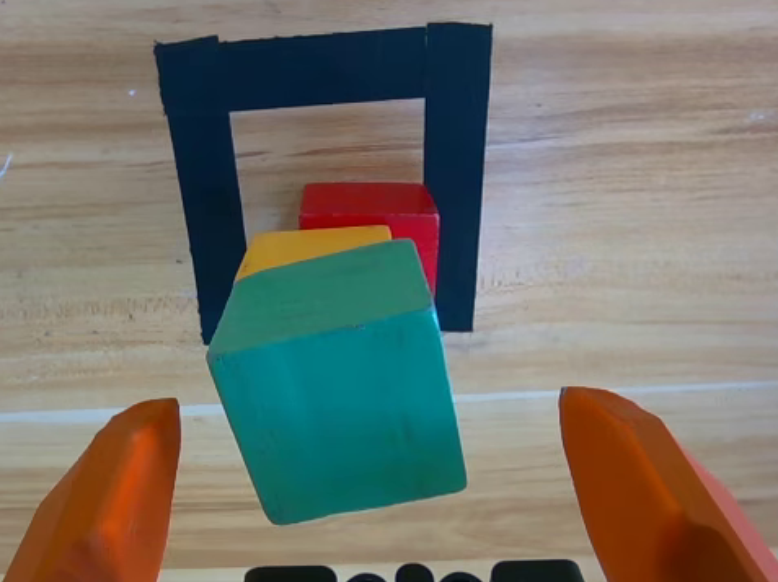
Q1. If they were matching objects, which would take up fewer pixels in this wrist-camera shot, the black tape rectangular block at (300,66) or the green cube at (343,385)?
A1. the black tape rectangular block

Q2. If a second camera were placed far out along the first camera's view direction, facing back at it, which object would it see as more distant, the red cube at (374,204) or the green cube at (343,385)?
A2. the green cube

